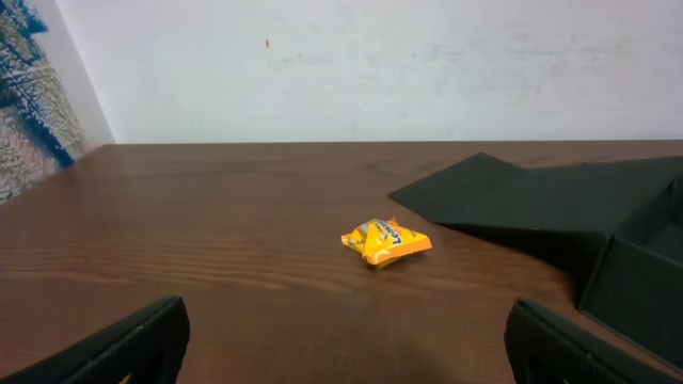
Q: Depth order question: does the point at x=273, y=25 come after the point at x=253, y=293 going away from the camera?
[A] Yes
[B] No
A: [A] Yes
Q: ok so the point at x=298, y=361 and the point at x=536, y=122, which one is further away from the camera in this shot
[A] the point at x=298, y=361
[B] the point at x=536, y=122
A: [B] the point at x=536, y=122
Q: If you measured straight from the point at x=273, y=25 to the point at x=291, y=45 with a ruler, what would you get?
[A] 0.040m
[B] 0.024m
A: [A] 0.040m
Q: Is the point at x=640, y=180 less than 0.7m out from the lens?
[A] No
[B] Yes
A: [B] Yes
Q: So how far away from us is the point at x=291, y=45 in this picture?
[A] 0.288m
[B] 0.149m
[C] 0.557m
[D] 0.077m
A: [C] 0.557m
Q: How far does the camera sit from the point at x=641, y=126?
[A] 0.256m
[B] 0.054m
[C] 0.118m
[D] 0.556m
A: [D] 0.556m
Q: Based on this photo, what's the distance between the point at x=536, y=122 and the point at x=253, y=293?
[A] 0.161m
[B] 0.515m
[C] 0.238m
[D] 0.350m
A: [B] 0.515m
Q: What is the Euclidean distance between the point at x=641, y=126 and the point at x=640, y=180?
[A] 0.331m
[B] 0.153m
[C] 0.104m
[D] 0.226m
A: [A] 0.331m
